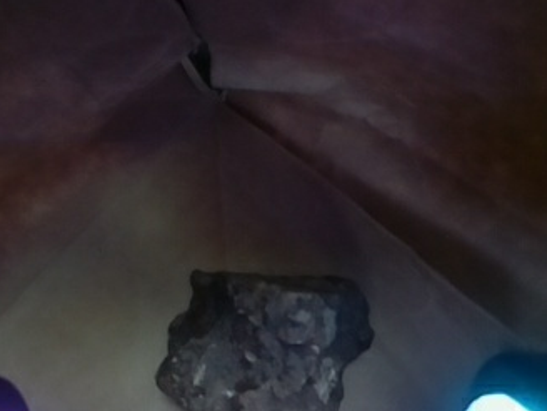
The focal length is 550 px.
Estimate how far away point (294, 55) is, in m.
0.103
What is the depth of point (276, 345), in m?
0.089
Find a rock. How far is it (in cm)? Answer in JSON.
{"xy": [265, 355], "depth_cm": 8.9}
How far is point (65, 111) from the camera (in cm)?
11.0
